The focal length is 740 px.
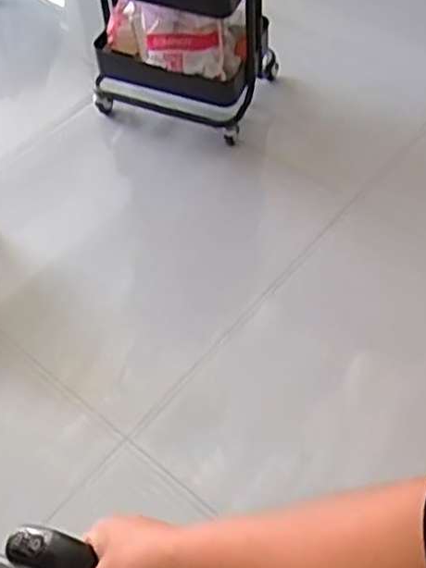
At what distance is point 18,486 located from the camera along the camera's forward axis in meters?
1.607

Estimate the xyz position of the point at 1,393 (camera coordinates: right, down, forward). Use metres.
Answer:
(-0.449, 0.231, 1.587)

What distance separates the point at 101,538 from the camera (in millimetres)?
548

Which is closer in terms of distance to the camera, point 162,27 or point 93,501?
point 93,501

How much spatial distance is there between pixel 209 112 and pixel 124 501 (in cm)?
101.3

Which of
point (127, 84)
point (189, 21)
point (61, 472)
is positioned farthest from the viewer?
point (127, 84)

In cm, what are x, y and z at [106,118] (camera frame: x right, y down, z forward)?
(-31.9, -49.2, 216.6)

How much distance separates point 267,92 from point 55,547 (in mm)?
1936

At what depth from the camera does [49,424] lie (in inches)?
62.68

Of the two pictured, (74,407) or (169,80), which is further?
(169,80)

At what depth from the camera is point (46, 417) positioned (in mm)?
1592

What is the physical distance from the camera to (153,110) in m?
2.010

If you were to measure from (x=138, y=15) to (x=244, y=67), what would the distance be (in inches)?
12.75

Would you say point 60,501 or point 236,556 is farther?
point 60,501

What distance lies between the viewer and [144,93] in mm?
2009

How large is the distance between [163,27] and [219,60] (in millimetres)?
166

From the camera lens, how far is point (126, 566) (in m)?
0.504

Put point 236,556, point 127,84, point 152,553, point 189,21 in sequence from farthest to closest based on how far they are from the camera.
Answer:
point 127,84 → point 189,21 → point 152,553 → point 236,556

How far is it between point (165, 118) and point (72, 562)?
63.45 inches

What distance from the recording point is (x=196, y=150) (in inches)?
84.80

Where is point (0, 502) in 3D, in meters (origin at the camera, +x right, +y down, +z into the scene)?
(-0.452, 0.462, 1.611)

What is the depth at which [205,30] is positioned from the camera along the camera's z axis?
1823mm
